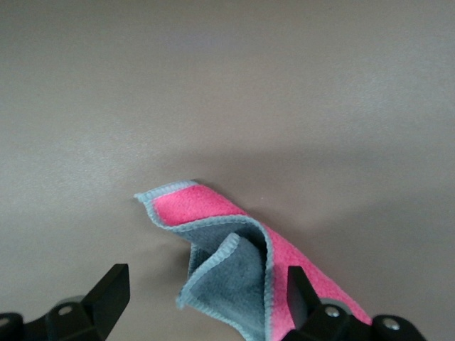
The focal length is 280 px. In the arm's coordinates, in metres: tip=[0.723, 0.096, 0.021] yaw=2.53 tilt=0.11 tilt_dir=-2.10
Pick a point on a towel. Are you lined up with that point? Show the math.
Towel: pixel (237, 266)
Where the gripper would land: (211, 271)
Error right in the image ≈ 0.015 m
Error up in the image ≈ 0.006 m
Image right, in the arm's axes = (cos(yaw), sin(yaw)) = (cos(2.53), sin(2.53)) = (-0.819, 0.574)
Image up, in the arm's axes = (-sin(yaw), cos(yaw)) = (-0.574, -0.819)
Move = error right · image right + error up · image up = 0.015 · (-0.819, 0.574) + 0.006 · (-0.574, -0.819) = (-0.016, 0.004) m
Goal = tip + move = (0.723, 0.096) + (-0.016, 0.004) = (0.707, 0.100) m
Distance to move = √((-0.016)² + 0.004²) = 0.016 m
Lined up (within 0.02 m)? 0.016 < 0.02, so yes
